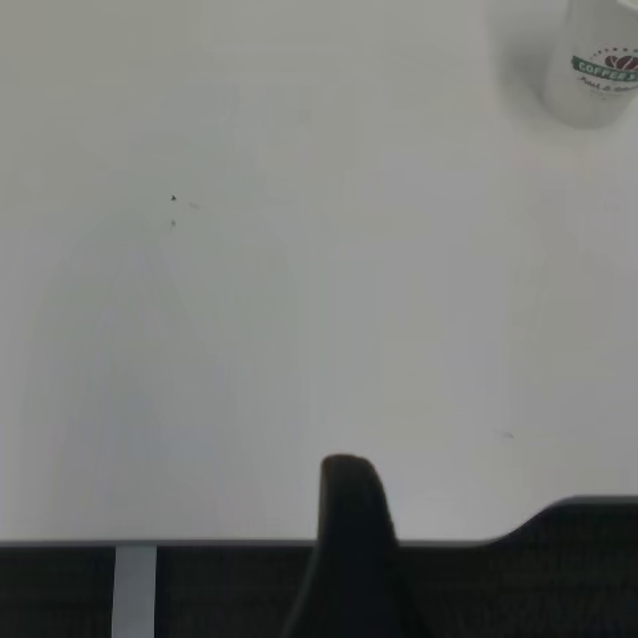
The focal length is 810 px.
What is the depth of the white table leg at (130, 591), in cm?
123.4
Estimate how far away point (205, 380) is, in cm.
53.3
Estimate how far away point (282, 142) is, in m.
0.61
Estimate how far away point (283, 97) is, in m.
0.63
